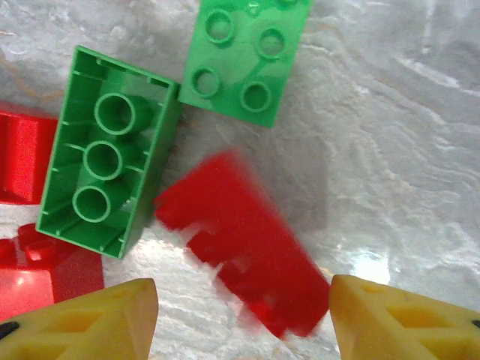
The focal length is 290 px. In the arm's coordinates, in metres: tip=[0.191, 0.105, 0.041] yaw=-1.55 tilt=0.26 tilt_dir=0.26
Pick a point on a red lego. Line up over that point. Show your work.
Red lego: at (46, 270)
Spot straight below the gripper: (248, 250)
Error right in the picture ~ -0.065 m
Error up in the picture ~ 0.007 m, after correcting for the viewing angle (in raw pixels, the point is below the landing spot)
Picture right, in the arm's axes = (cos(yaw), sin(yaw)) = (cos(-1.55), sin(-1.55)) = (0.021, -1.000)
Picture up, in the arm's axes = (-sin(yaw), cos(yaw)) = (1.000, 0.021)
Move = error right * picture right + error up * picture up = -0.065 * (0.021, -1.000) + 0.007 * (1.000, 0.021) = (0.006, 0.065) m
Target = tip + move = (0.191, 0.105) + (0.006, 0.065) = (0.197, 0.170) m
Length of the move = sqrt(0.006**2 + 0.065**2) = 0.065 m
Lined up already (within 0.02 m)? 0.065 >= 0.02, so no
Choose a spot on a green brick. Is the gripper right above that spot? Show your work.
Green brick: at (245, 40)
Spot straight below the gripper: (248, 250)
Error right in the picture ~ 0.002 m
Error up in the picture ~ 0.078 m
Picture right, in the arm's axes = (cos(yaw), sin(yaw)) = (cos(-1.55), sin(-1.55)) = (0.021, -1.000)
Picture up, in the arm's axes = (-sin(yaw), cos(yaw)) = (1.000, 0.021)
Move = error right * picture right + error up * picture up = 0.002 * (0.021, -1.000) + 0.078 * (1.000, 0.021) = (0.078, 0.000) m
Target = tip + move = (0.191, 0.105) + (0.078, 0.000) = (0.269, 0.105) m
Length of the move = sqrt(0.078**2 + 0.000**2) = 0.078 m
Lined up (within 0.02 m)? 0.078 >= 0.02, so no
